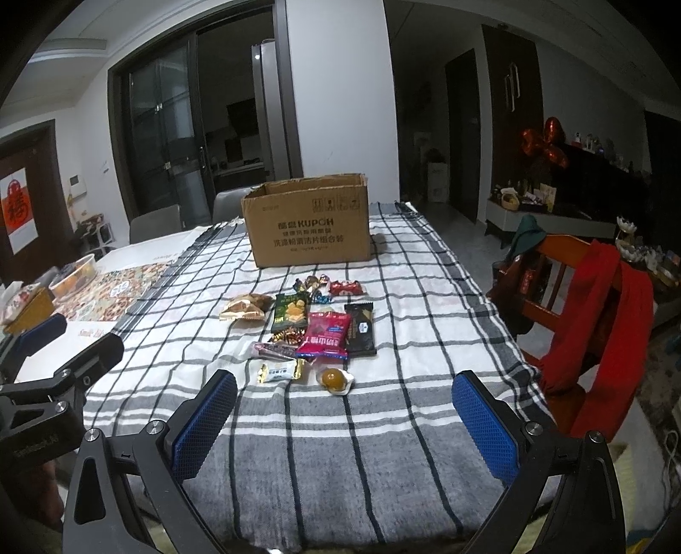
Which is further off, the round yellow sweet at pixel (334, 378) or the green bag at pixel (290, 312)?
Of the pair the round yellow sweet at pixel (334, 378) and the green bag at pixel (290, 312), the one farther out is the green bag.
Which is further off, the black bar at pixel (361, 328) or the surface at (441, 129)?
Of the pair the black bar at pixel (361, 328) and the surface at (441, 129), the one farther out is the surface at (441, 129).
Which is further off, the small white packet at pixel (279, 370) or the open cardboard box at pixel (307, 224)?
Of the pair the small white packet at pixel (279, 370) and the open cardboard box at pixel (307, 224), the one farther out is the open cardboard box.
